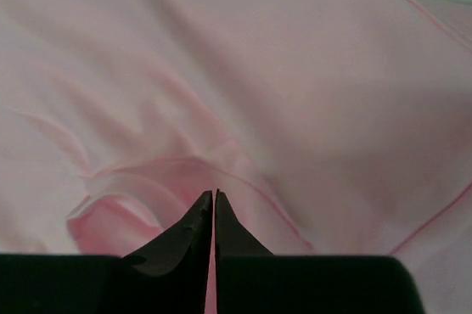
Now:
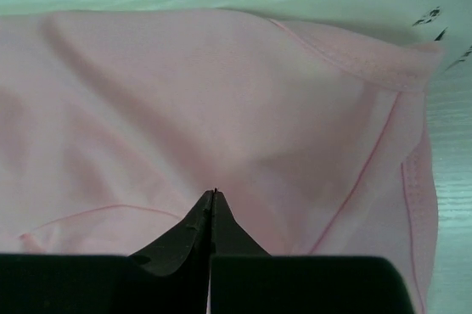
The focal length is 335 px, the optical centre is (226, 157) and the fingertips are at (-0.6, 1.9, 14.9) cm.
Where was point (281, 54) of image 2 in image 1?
[406, 36]
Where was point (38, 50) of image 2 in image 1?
[130, 1]
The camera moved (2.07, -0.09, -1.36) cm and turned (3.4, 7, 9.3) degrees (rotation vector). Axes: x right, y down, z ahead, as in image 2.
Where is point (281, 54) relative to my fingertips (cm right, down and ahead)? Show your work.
Same point in image 1: (406, 36)
Lens distortion: small
With the camera's turn undone = (406, 36) rotated by (-3.4, -7, -9.3) degrees = (335, 41)
Shift in x = 335 - 281 = 54 px
Pixels from centre = 335 - 226 = 109 px
Depth = (focal length · move right - pixels from centre · move ahead) / shift = (335 · 2.07 - 109 · (-1.36)) / 54 = (693.45 - (-148.24)) / 54 = 841.69 / 54 = 15.6 cm
Right of the camera = (x - centre x) · depth / focal length = (281 - 226) · 15.6 / 335 = 2.6 cm
Down from the camera = (y - centre y) · depth / focal length = (54 - 157) · 15.6 / 335 = -4.8 cm
From the fingertips = (right, down, depth) - fingertips = (2.6, -4.8, 15.6) - (-0.6, 1.9, 14.9) = (3.2, -6.7, 0.7) cm
If I closed now, would that point be between the fingertips? no
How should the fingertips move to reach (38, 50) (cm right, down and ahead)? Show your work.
Same point in image 1: (130, 1)
Lens distortion: small
With the camera's turn undone = (130, 1) rotated by (-3.4, -7, -9.3) degrees = (64, 39)
Shift in x = 64 - 38 = 26 px
Pixels from centre = 64 - 226 = -162 px
Depth = (focal length · move right - pixels from centre · move ahead) / shift = (335 · 2.07 - (-162) · (-1.36)) / 26 = (693.45 - 220.32) / 26 = 473.13 / 26 = 18.2 cm
Right of the camera ≈ -10.4 cm
Down from the camera ≈ -5.9 cm
From the fingertips = (right, down, depth) - fingertips = (-10.4, -5.9, 18.2) - (-0.6, 1.9, 14.9) = (-9.8, -7.8, 3.3) cm
If I closed now, would that point be between the fingertips? no
